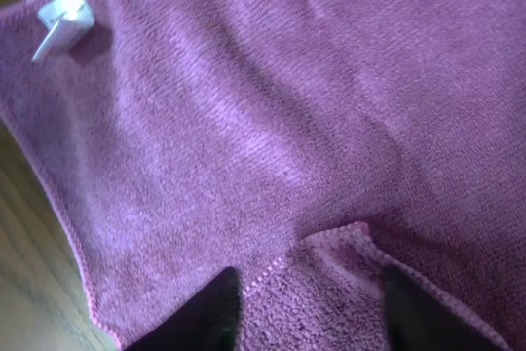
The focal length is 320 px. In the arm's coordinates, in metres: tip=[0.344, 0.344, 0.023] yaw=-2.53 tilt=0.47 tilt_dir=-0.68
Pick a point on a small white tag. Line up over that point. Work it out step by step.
Small white tag: pixel (64, 15)
Going straight down, the gripper lands at: (318, 264)
Error right in the image ≈ -0.114 m
Error up in the image ≈ 0.107 m
Image right, in the arm's axes = (cos(yaw), sin(yaw)) = (cos(-2.53), sin(-2.53)) = (-0.819, -0.574)
Image up, in the arm's axes = (-sin(yaw), cos(yaw)) = (0.574, -0.819)
Move = error right × image right + error up × image up = -0.114 × (-0.819, -0.574) + 0.107 × (0.574, -0.819) = (0.155, -0.022) m
New position = tip + move = (0.344, 0.344) + (0.155, -0.022) = (0.499, 0.322) m
Length of the move = √(0.155² + (-0.022)²) = 0.157 m
Already lined up (within 0.02 m)? 0.157 ≥ 0.02, so no
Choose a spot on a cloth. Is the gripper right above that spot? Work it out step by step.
Cloth: pixel (238, 125)
Going straight down, the gripper lands at: (318, 264)
Error right in the image ≈ -0.034 m
Error up in the image ≈ 0.056 m
Image right, in the arm's axes = (cos(yaw), sin(yaw)) = (cos(-2.53), sin(-2.53)) = (-0.819, -0.574)
Image up, in the arm's axes = (-sin(yaw), cos(yaw)) = (0.574, -0.819)
Move = error right × image right + error up × image up = -0.034 × (-0.819, -0.574) + 0.056 × (0.574, -0.819) = (0.060, -0.026) m
New position = tip + move = (0.344, 0.344) + (0.060, -0.026) = (0.404, 0.318) m
Length of the move = √(0.060² + (-0.026)²) = 0.065 m
Lined up (within 0.02 m)? 0.065 ≥ 0.02, so no
